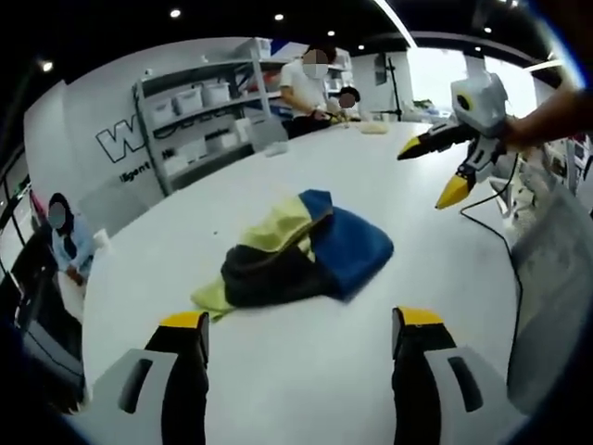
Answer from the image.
**Question:** I need the actual distance from the spot at pixel x=269, y=143 to the spot at pixel x=309, y=206, not the on-screen one. (Unit: inches) Format: JSON
**Answer:** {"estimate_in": 77.4}

**Question:** Depth estimate for the spot at pixel x=214, y=333, please. (Unit: inches) Format: JSON
**Answer:** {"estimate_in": 8.5}

**Question:** From the spot at pixel x=214, y=333, how far is the spot at pixel x=239, y=215, in inches? Format: JSON
**Answer:** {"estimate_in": 12.3}

**Question:** how far the spot at pixel x=183, y=303 from the spot at pixel x=235, y=142
(Unit: inches) Format: JSON
**Answer:** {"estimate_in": 92.0}

**Question:** For the spot at pixel x=239, y=215 and the spot at pixel x=309, y=206, which is farther from the camera? Format: JSON
**Answer:** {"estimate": "spot at pixel x=239, y=215"}

